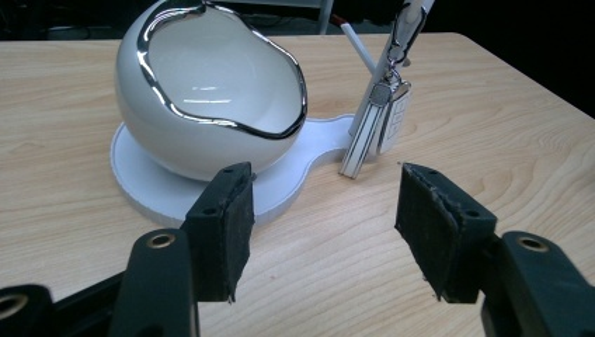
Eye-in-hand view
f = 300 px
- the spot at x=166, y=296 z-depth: 5.2 cm
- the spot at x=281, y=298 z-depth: 20.4 cm
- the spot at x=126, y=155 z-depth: 24.3 cm
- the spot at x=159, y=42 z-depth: 21.3 cm
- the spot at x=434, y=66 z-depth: 50.5 cm
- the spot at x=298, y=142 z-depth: 29.3 cm
